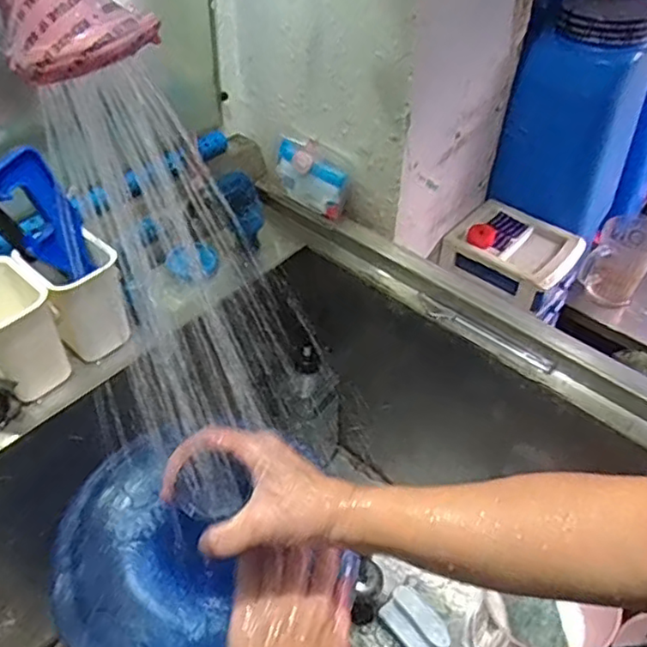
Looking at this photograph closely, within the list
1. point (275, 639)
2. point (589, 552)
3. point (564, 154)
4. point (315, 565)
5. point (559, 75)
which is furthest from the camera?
point (564, 154)

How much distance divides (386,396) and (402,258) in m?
0.26

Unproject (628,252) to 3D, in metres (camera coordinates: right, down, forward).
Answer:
(0.448, -0.104, 0.925)

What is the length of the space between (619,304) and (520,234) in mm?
225

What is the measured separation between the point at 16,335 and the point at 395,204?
0.43 m

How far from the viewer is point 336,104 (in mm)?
718

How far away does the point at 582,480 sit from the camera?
0.40m

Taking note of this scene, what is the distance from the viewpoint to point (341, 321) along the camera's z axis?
0.85 meters

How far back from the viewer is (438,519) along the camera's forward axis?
413 millimetres

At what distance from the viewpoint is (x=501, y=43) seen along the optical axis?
29.64 inches

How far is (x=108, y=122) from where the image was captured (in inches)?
23.80

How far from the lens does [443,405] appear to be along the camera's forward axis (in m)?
0.91

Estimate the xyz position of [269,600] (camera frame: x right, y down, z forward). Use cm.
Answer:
(-4.0, 20.4, 46.5)

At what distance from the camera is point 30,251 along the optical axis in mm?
594

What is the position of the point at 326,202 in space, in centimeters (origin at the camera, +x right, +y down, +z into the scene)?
(0.4, -14.4, 75.4)

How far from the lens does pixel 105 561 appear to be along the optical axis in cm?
49.4

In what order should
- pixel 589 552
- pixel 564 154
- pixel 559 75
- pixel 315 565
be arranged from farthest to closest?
1. pixel 564 154
2. pixel 559 75
3. pixel 315 565
4. pixel 589 552

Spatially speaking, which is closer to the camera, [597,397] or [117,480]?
[117,480]

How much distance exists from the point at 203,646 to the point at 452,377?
520mm

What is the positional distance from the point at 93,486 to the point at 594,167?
2.610 ft

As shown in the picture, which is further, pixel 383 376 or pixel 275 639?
pixel 383 376

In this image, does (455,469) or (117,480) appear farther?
(455,469)

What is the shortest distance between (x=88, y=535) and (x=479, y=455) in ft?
1.94
